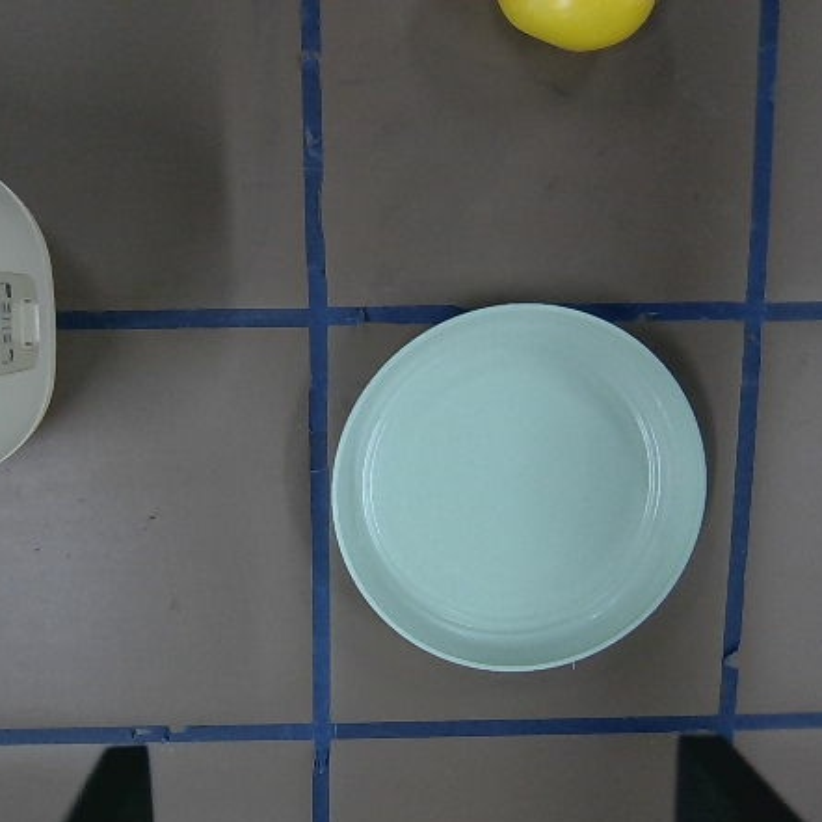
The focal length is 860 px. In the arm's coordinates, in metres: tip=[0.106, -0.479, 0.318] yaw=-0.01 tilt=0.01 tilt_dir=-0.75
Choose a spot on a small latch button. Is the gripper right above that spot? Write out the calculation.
Small latch button: pixel (15, 320)
Where the gripper would land: (363, 496)
Gap right in the picture ≈ -0.153 m
Gap up in the picture ≈ 0.093 m
Picture right, in the arm's axes = (cos(yaw), sin(yaw)) = (cos(-0.01), sin(-0.01)) = (1.000, -0.010)
Picture up, in the arm's axes = (-sin(yaw), cos(yaw)) = (0.010, 1.000)
Move = gap right × picture right + gap up × picture up = -0.153 × (1.000, -0.010) + 0.093 × (0.010, 1.000) = (-0.152, 0.095) m
Goal = tip + move = (0.106, -0.479) + (-0.152, 0.095) = (-0.046, -0.384) m
Length of the move = √((-0.152)² + 0.095²) = 0.179 m
Lined up (within 0.02 m)? 0.179 ≥ 0.02, so no
